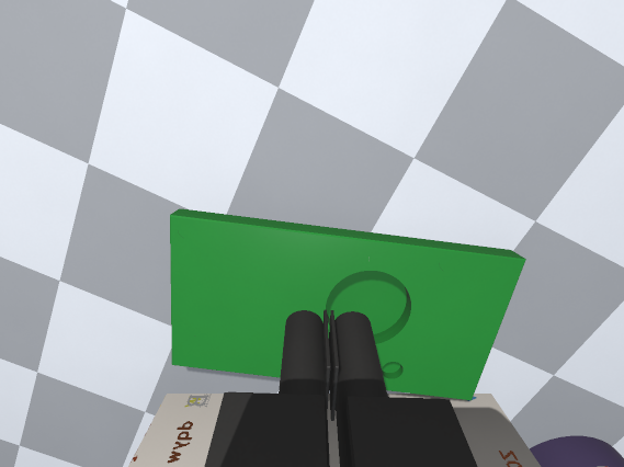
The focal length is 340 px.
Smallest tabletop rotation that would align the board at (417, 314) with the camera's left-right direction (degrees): 8
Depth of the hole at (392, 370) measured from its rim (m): 0.004
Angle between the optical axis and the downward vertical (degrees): 17
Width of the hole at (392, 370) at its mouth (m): 0.008
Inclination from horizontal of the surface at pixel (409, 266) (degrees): 0
